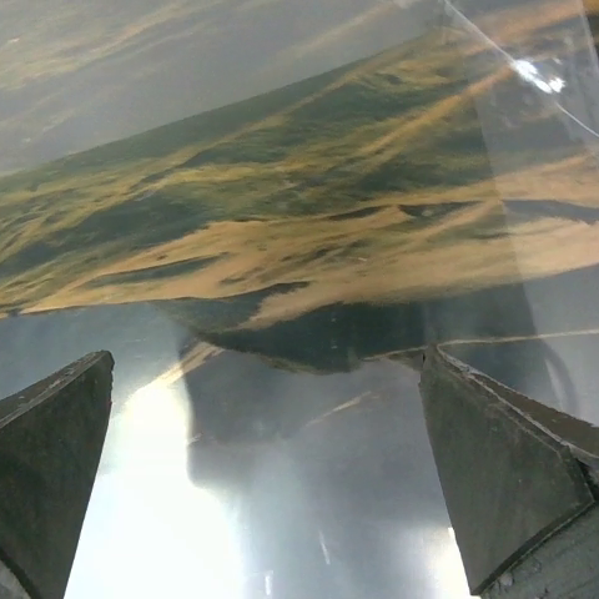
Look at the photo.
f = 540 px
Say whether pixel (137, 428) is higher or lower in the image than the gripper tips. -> lower
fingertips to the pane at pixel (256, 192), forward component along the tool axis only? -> 2.4 inches
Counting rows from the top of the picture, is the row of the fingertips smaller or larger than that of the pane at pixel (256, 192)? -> larger
